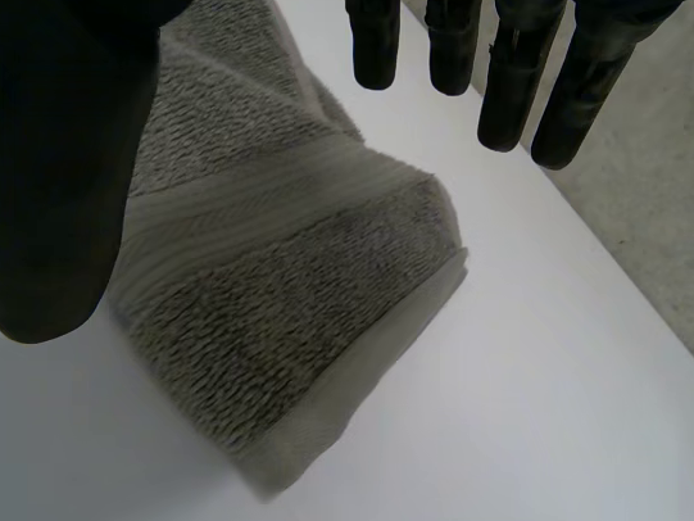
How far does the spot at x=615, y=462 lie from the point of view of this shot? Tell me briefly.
The camera is 12.3 inches from the spot at x=615, y=462.
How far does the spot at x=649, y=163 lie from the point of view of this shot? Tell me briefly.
The camera is 21.5 inches from the spot at x=649, y=163.
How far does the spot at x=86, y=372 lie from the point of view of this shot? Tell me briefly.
The camera is 5.8 inches from the spot at x=86, y=372.
